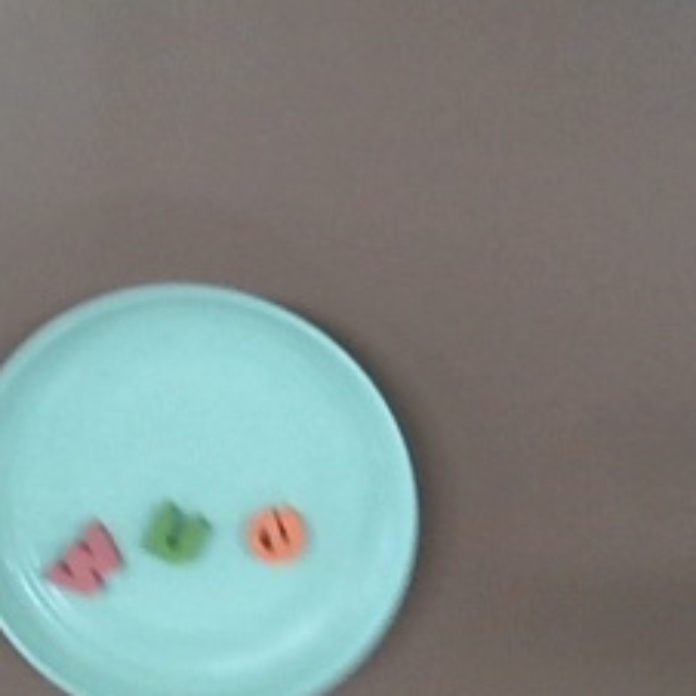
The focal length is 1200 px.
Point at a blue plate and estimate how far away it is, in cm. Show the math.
Location: (204, 401)
Edges: (24, 344), (349, 669)
Size in the image = √((349 − 24)² + (669 − 344)²) = 460 px
Real size ≈ 20.1 cm
Distance from the camera = focal length × real size ÷ size in the image = 1200 × 20.1 ÷ 460 = 52.4 cm
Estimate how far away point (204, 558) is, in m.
0.542
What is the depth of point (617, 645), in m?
0.542
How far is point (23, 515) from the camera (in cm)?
53.7
